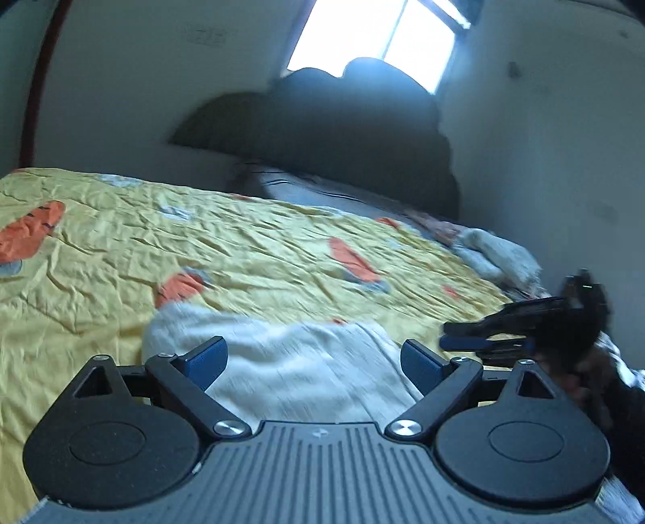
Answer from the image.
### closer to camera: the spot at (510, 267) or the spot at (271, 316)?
Pretty sure it's the spot at (271, 316).

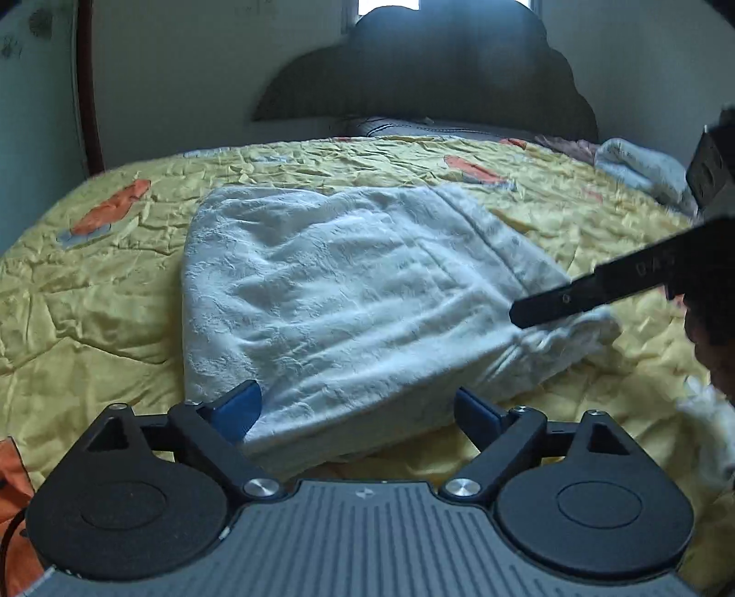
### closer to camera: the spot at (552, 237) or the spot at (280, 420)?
Pretty sure it's the spot at (280, 420).

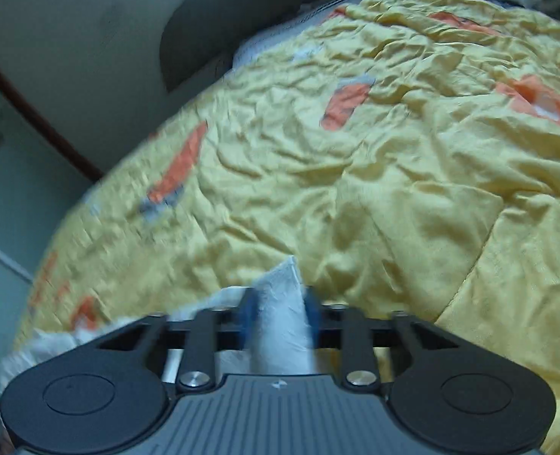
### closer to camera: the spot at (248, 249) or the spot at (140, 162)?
Pretty sure it's the spot at (248, 249).

